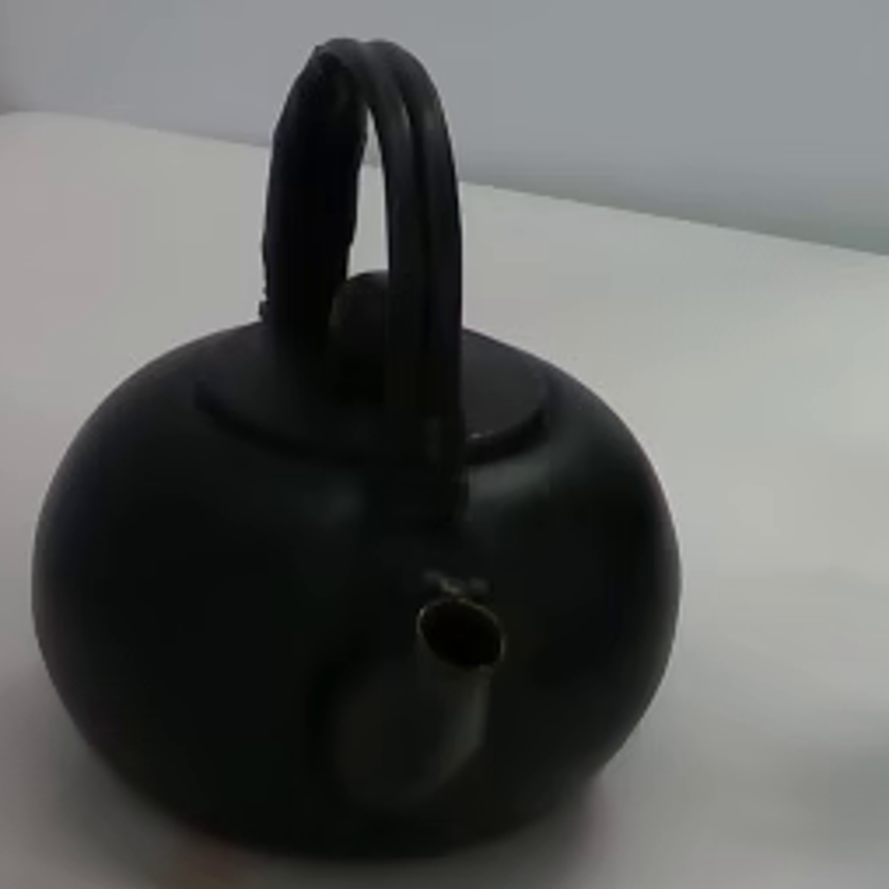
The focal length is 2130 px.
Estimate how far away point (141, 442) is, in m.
0.41
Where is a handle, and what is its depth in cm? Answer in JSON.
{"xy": [351, 82], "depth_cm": 40.3}
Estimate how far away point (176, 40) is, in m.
0.86
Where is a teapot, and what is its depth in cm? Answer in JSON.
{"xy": [362, 579], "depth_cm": 38.9}
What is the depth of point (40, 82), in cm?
87.7
